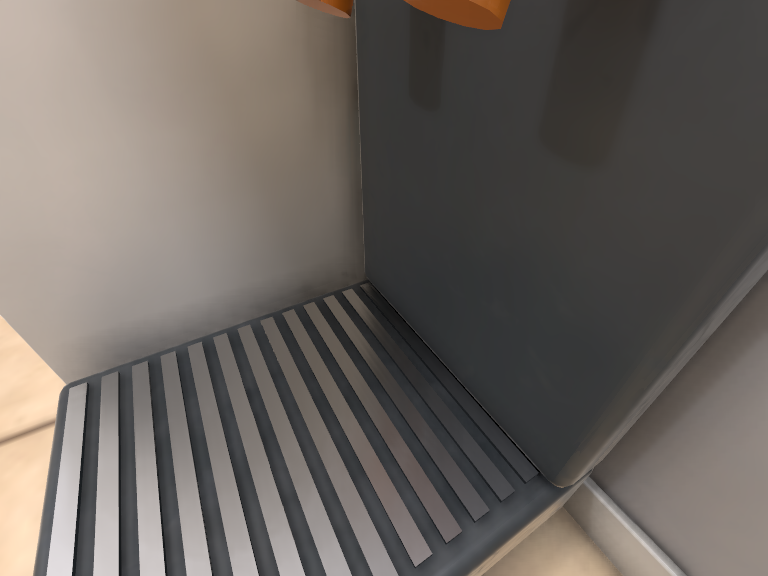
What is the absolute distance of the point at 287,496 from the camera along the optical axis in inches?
10.49

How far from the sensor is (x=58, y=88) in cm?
26.4

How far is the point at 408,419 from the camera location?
31.2 centimetres

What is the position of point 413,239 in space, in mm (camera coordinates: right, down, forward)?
(28, -45, 328)

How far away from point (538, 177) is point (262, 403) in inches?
11.56

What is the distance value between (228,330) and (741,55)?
0.428m

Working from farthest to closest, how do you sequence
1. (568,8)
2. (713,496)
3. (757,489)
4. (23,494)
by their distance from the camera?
(23,494) > (713,496) > (757,489) > (568,8)

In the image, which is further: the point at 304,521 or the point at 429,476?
the point at 429,476

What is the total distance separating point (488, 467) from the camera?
280mm

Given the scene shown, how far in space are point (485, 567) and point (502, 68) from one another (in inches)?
13.73

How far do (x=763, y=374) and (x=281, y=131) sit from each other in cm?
41.0

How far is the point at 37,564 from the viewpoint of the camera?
23.5 centimetres

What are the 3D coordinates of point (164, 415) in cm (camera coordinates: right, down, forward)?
(-19.9, 11.6, 31.8)

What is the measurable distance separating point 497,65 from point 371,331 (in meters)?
0.277

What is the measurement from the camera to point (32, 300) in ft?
1.087

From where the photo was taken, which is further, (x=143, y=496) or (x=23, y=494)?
(x=23, y=494)

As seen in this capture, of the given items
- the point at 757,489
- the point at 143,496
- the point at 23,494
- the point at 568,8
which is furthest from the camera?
the point at 23,494

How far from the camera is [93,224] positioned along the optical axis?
32.3cm

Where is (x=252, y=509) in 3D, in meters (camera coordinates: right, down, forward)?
(-0.097, 0.164, 0.260)

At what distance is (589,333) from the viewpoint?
0.195 m

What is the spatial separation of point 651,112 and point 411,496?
275mm

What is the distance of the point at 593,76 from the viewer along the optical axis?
0.498 ft

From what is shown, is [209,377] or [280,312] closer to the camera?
[209,377]
